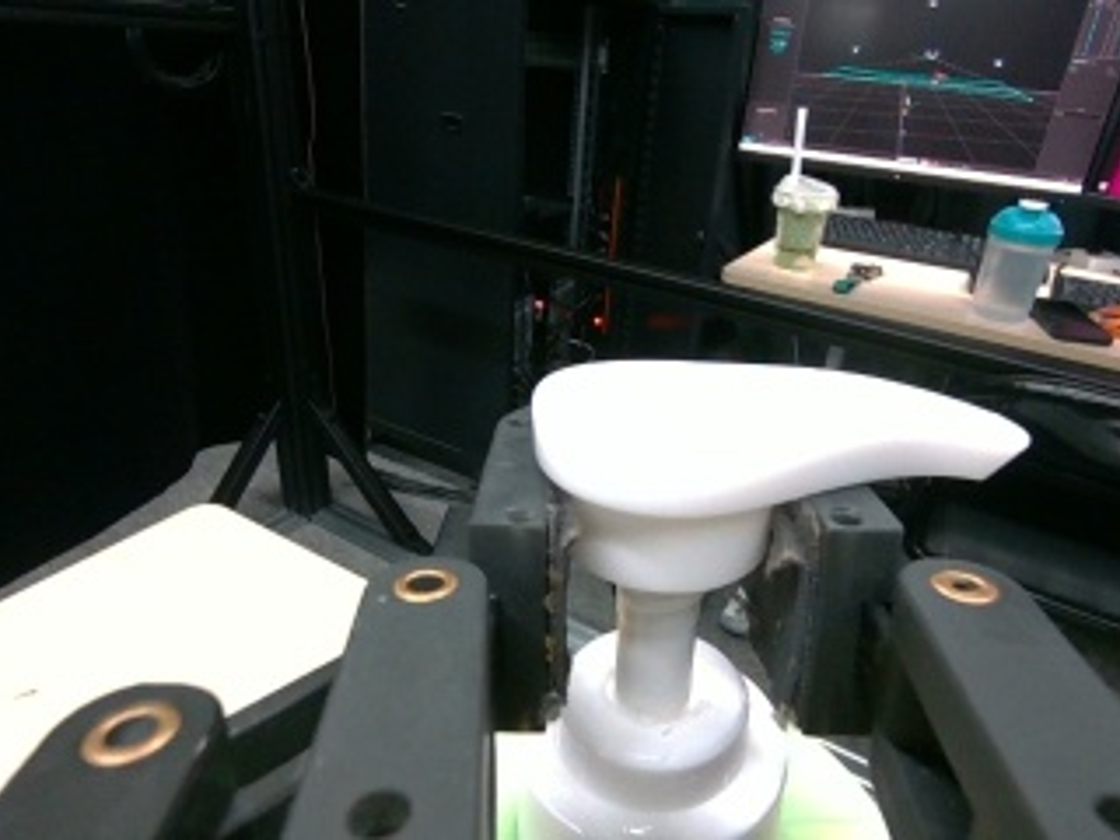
Operator: Give an estimate of the overall length of the bottle at pixel (1023, 239). Give it in centimeters. Leave out the unit.
Robot: 16.0
Operator: What's the minimum gripper opening that fits around the bottle at pixel (1023, 239), in centimeters? Leave out the unit.
Robot: 8.4
Operator: What depth would a depth sensor at the camera report for the bottle at pixel (1023, 239), in centimeters? Leave out the unit.
Robot: 99.7
